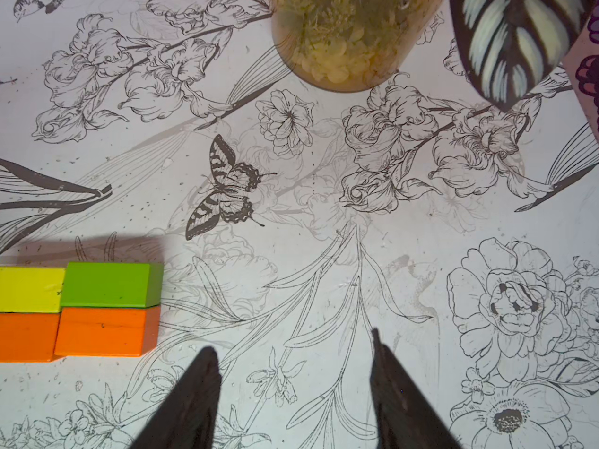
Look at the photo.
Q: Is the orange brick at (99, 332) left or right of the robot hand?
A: left
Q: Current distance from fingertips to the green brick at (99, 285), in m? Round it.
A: 0.20
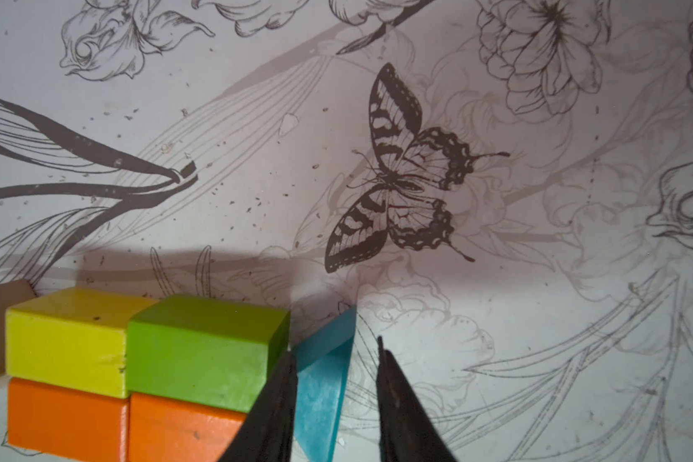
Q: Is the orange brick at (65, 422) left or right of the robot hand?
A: left
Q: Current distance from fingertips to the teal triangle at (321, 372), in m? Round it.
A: 0.02
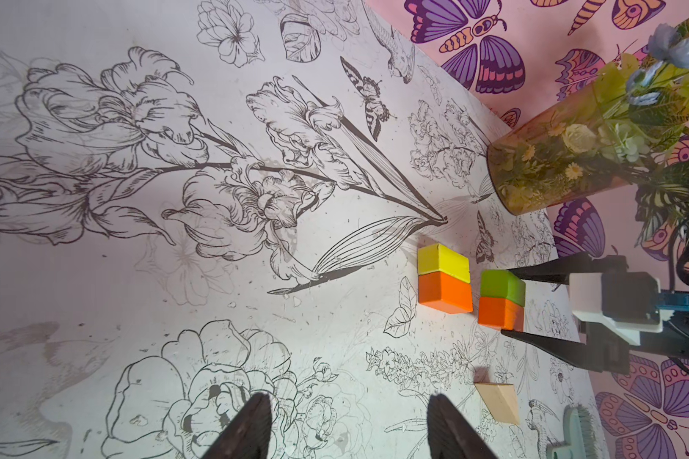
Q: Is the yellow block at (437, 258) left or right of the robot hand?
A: right
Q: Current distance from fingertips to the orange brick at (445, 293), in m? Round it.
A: 0.22
